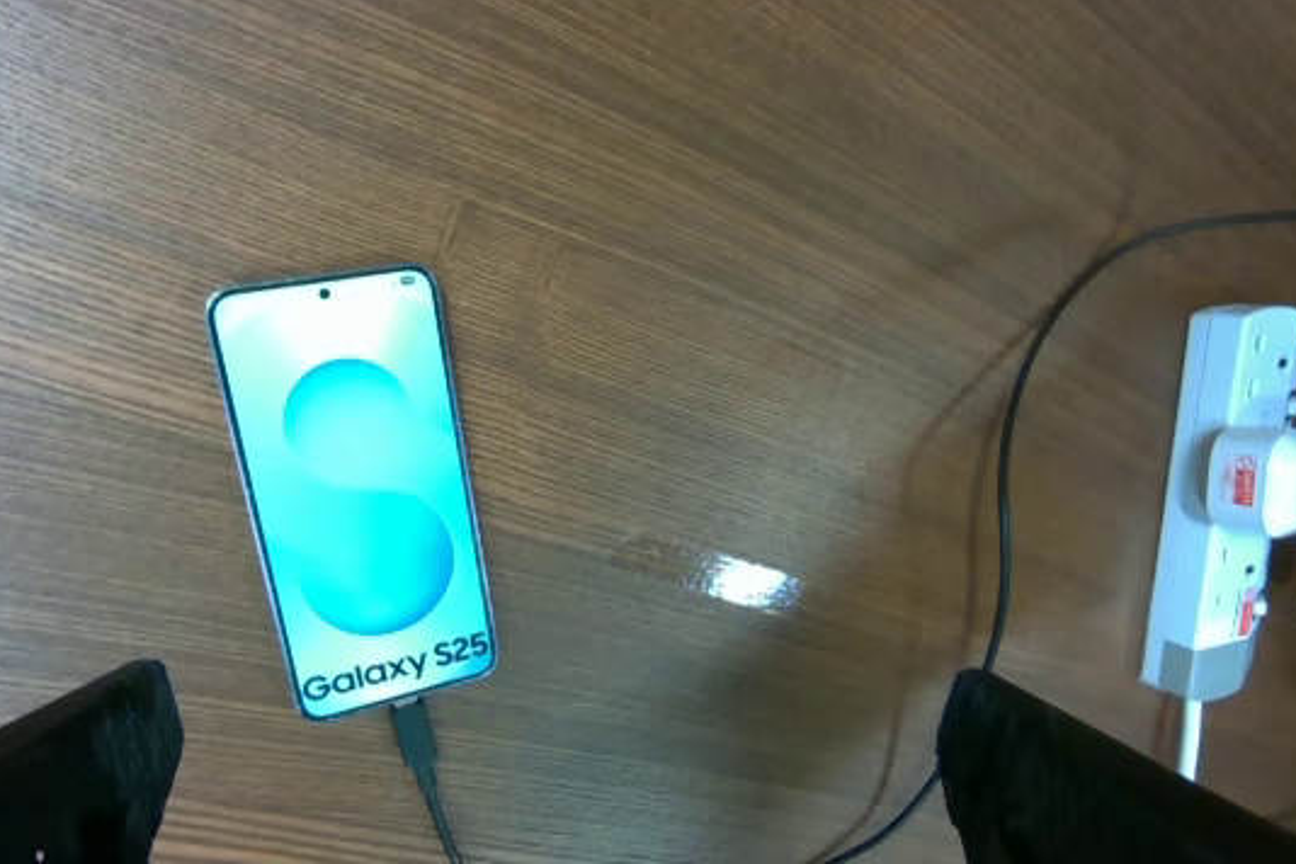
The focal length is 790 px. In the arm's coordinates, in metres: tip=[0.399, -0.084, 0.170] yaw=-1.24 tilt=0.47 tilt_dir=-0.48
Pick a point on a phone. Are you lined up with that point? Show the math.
Phone: pixel (357, 486)
Where the gripper would land: (386, 458)
Gap right in the picture ~ -0.009 m
Gap up in the picture ~ -0.008 m
Picture right, in the arm's axes = (cos(yaw), sin(yaw)) = (cos(-1.24), sin(-1.24)) = (0.325, -0.946)
Picture up, in the arm's axes = (-sin(yaw), cos(yaw)) = (0.946, 0.325)
Move = gap right * picture right + gap up * picture up = -0.009 * (0.325, -0.946) + (-0.008) * (0.946, 0.325) = (-0.010, 0.006) m
Target = tip + move = (0.399, -0.084) + (-0.010, 0.006) = (0.389, -0.078) m
Length of the move = sqrt((-0.010)**2 + 0.006**2) = 0.012 m
Lined up (within 0.02 m)? 0.012 < 0.02, so yes
